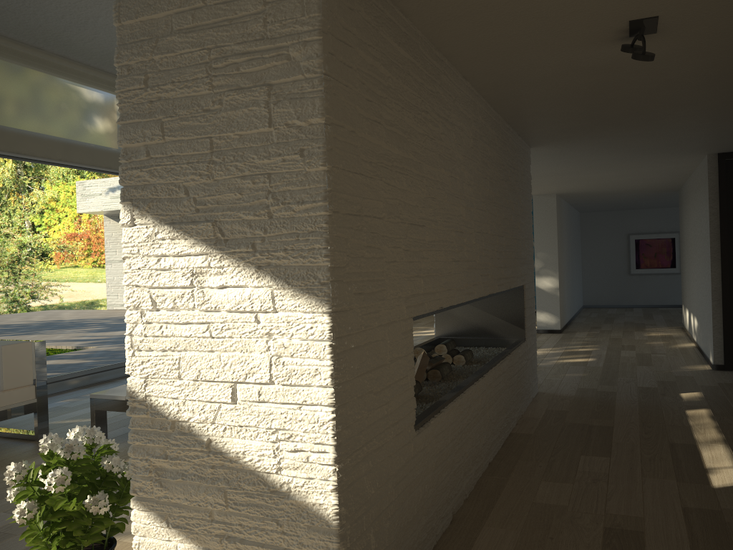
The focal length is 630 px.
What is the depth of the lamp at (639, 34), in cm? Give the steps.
Edge pixels: (639, 18), (639, 60)
Physical size ≈ 16.4 cm
Size in pixels = 60 - 18 = 42 px
Depth = focal length · physical size / size in pixels = 630 · 16.4 / 42 = 246.0 cm
